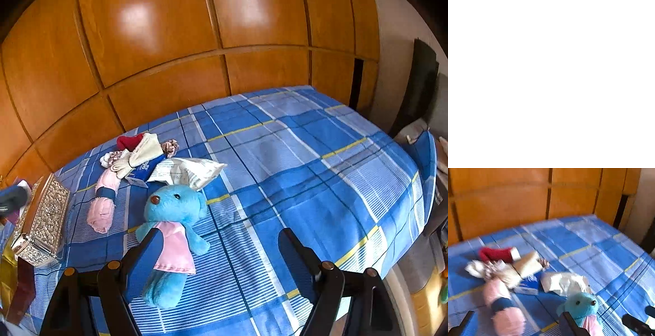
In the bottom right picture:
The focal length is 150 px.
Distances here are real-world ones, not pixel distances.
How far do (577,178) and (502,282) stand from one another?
60.9 centimetres

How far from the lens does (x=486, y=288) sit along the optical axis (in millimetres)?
258

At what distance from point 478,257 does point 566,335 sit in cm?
35.6

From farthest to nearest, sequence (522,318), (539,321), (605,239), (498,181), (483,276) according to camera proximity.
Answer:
(605,239)
(498,181)
(483,276)
(539,321)
(522,318)

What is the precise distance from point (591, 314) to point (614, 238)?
0.479 metres

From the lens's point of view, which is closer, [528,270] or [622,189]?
[528,270]

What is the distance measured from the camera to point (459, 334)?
6.4 centimetres

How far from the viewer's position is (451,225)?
1.263 feet

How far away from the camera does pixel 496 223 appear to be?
1.658 feet

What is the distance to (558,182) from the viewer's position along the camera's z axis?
1.946ft

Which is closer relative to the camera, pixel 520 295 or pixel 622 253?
pixel 520 295

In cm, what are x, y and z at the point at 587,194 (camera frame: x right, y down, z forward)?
(21.5, -32.5, 75.5)

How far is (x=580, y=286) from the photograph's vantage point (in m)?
0.312

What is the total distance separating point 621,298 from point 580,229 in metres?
0.348

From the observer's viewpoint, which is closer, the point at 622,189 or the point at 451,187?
the point at 451,187

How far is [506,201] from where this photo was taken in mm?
485

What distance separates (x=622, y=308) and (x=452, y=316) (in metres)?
0.392

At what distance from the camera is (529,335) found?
0.758 feet

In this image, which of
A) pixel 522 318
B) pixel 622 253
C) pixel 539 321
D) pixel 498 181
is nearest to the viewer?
pixel 522 318

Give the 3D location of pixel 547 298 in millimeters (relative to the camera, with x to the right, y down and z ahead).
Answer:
(-7, 103, 309)

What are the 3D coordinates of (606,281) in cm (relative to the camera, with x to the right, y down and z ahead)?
(15.9, 7.6, 38.9)

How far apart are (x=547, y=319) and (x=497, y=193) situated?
41.8 cm

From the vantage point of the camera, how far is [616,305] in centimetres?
32.1
